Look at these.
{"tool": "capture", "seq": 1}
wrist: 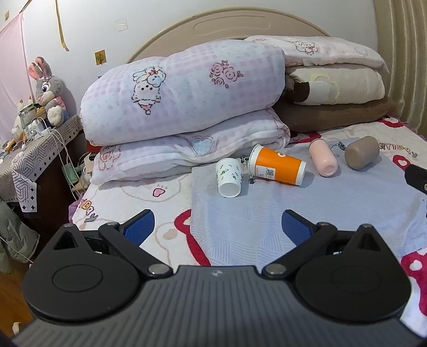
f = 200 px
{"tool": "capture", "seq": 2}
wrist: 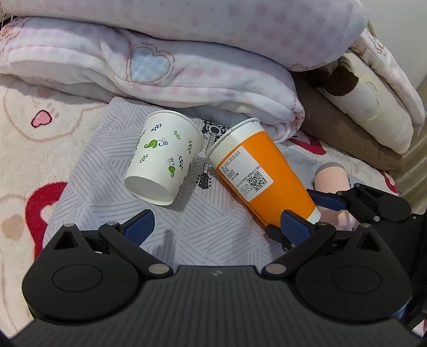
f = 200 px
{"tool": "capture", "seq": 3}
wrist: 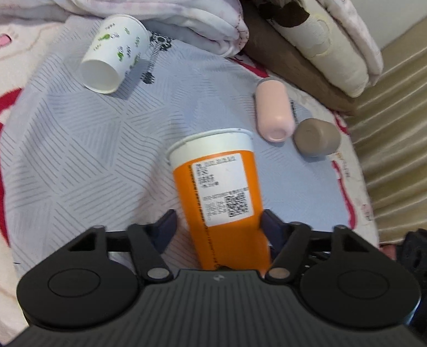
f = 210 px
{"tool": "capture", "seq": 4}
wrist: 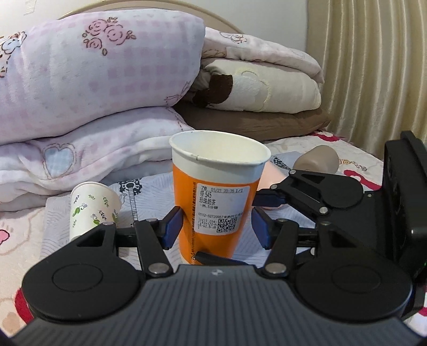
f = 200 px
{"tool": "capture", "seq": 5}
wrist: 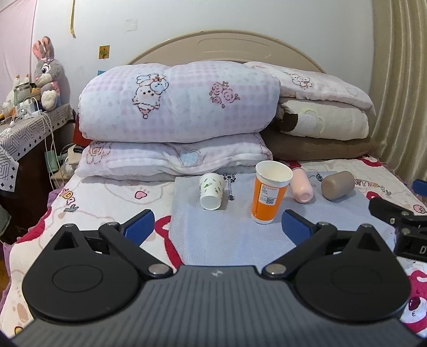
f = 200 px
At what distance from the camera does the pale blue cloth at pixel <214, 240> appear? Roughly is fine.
about 415 mm
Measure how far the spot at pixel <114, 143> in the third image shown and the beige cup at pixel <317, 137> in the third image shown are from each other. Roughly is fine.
about 328 mm
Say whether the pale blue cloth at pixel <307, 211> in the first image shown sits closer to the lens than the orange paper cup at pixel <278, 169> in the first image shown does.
yes
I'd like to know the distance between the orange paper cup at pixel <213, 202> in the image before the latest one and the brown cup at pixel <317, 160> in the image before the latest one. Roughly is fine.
about 270 mm
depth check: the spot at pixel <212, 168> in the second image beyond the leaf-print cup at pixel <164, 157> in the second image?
yes
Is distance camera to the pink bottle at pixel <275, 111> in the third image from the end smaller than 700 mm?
yes
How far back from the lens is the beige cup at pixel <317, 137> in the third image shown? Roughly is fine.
about 340 mm
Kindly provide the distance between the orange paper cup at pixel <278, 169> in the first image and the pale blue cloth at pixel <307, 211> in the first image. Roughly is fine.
about 123 mm
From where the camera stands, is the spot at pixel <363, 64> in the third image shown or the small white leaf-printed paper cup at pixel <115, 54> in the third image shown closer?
the small white leaf-printed paper cup at pixel <115, 54> in the third image shown
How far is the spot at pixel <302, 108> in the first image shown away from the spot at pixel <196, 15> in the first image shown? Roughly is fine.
about 704 mm
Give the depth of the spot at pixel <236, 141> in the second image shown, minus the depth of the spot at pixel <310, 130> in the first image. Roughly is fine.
-504 mm
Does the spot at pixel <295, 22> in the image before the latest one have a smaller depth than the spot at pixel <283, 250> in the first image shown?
no
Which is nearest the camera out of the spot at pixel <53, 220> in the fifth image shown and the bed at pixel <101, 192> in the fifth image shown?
the spot at pixel <53, 220> in the fifth image shown
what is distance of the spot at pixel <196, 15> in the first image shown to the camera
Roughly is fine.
about 801 mm
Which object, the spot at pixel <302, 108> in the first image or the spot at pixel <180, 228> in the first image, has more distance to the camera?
the spot at pixel <302, 108> in the first image
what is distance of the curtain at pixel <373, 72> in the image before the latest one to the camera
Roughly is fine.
about 754 mm
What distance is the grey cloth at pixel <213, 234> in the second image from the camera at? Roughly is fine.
about 204 mm
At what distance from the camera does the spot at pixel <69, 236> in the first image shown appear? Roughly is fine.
about 76 mm
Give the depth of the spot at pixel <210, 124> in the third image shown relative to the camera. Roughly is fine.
about 272 mm
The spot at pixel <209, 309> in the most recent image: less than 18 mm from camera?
no
